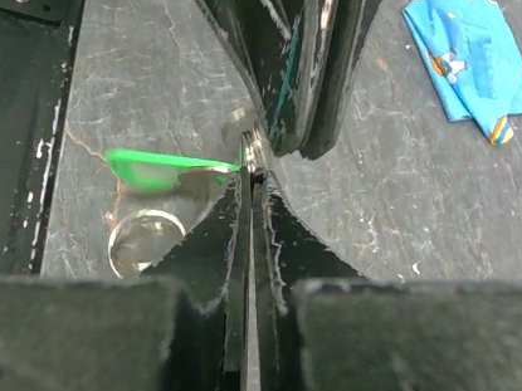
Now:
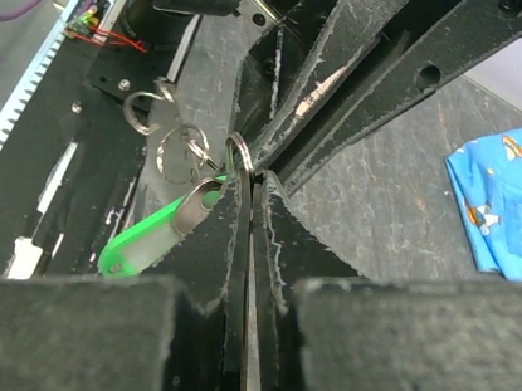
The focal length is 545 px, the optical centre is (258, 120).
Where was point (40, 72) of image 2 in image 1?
out of view
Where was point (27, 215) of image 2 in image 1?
out of view
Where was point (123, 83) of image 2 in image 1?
out of view
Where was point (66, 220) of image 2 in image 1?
out of view
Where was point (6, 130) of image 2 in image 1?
out of view
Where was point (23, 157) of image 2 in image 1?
out of view
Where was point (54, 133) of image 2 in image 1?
out of view
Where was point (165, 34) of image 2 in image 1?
out of view
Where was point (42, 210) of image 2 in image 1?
out of view
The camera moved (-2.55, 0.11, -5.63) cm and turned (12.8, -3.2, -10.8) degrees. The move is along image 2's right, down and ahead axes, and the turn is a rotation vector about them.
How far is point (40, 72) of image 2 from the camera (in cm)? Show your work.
In image 1: out of view, so can't triangulate
Depth by eye ≈ 49.2 cm
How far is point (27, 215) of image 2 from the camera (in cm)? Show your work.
In image 1: out of view, so can't triangulate
Depth by eye ≈ 43.0 cm
